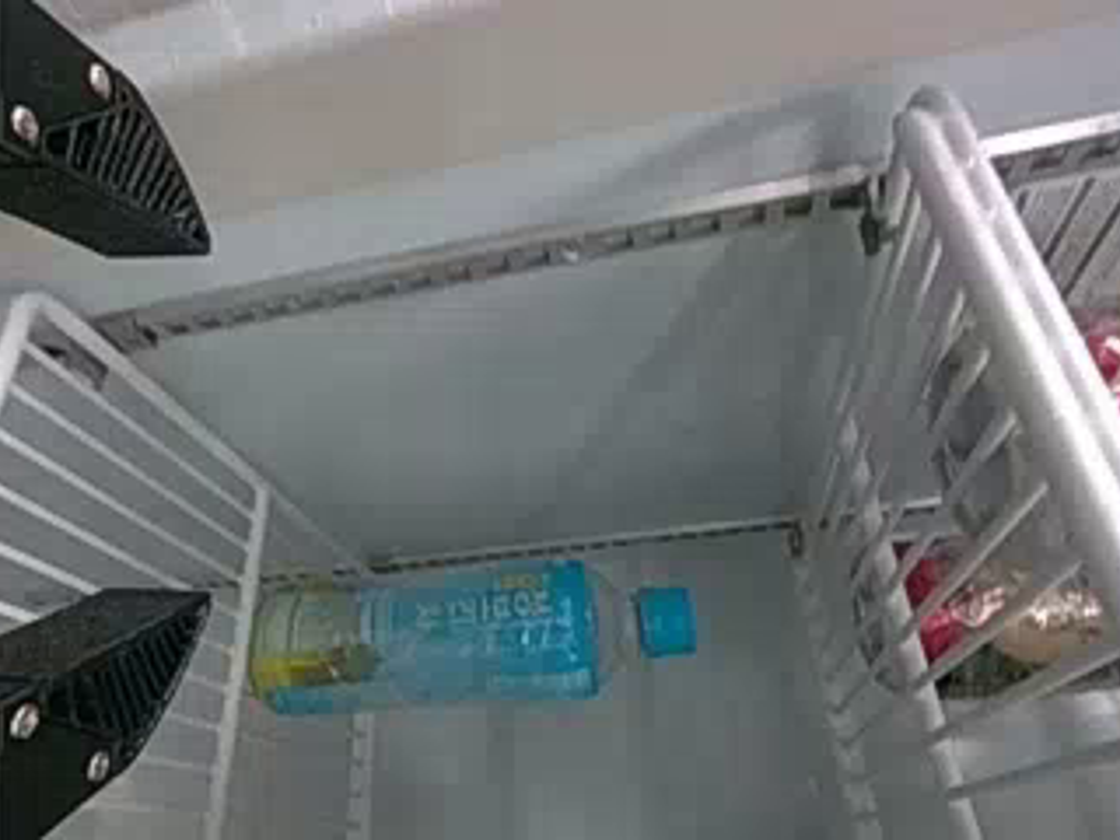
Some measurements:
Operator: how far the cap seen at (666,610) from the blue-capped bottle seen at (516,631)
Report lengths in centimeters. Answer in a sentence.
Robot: I'd say 6.5 cm.
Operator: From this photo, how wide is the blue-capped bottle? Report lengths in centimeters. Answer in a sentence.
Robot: It's about 5.6 cm across.
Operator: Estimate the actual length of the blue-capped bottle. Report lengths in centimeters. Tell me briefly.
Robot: Around 20.2 cm, longest side.
